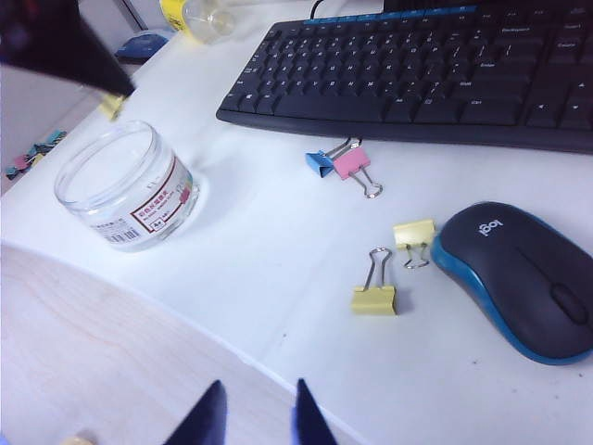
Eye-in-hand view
Measure the sideways offset of the keyboard at column 497, row 73 from the jaws. Give it in centimetres. Round it. Answer: Estimate: 15cm right.
What lateral offset separates the yellow binder clip at column 369, row 300 from the gripper's fingertips in centimetres? Round it. Answer: Roughly 5cm right.
Determine if the end effector, advanced 8cm along its pointing direction, would still be short of the mouse at column 528, row 277. Answer: yes
What's the horizontal offset of the mouse at column 528, row 277 from the tool tip in this view in centimetres? Round it. Answer: Approximately 11cm right.
How far does the TCP still need to travel forward to reach the level of the keyboard at column 497, row 73 in centimetres? Round it. Answer: 26cm from the fingertips.
Give the along-axis distance from the fingertip plane to the yellow binder clip at column 369, row 300. Give it in centimetres. Round it. Answer: 13cm forward.
